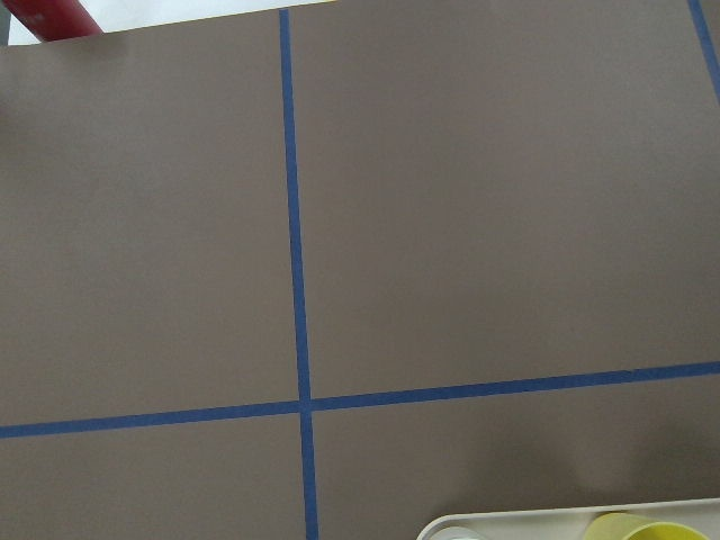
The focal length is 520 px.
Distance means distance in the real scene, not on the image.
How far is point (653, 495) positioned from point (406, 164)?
0.339 m

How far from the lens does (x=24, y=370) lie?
472 millimetres

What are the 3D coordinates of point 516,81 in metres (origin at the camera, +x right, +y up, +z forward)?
(0.149, 0.183, 0.499)

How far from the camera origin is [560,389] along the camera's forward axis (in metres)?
0.427

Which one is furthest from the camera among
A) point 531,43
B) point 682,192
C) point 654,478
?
point 531,43

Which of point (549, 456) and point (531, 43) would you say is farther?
point (531, 43)

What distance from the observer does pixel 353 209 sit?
48.2 centimetres

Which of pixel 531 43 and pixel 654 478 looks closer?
pixel 654 478

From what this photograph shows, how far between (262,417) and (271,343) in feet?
0.206

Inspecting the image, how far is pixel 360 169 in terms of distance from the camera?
1.611 ft

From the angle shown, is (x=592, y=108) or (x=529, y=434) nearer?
(x=529, y=434)

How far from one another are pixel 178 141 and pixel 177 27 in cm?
13.4

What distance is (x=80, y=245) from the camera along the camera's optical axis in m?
0.497

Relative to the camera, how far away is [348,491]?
0.422m

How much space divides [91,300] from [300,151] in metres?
0.239

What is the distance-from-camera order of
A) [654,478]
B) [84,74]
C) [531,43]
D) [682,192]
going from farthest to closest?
1. [84,74]
2. [531,43]
3. [682,192]
4. [654,478]

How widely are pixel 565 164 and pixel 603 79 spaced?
3.79 inches

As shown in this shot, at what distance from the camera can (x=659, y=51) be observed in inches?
19.42

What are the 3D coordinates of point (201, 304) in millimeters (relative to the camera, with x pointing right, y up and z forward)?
(-143, -28, 472)

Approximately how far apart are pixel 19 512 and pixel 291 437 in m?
0.242

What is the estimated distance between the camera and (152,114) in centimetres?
52.5

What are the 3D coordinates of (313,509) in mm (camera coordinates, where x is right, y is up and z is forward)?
(-38, -190, 421)

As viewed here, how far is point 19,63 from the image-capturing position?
0.555m
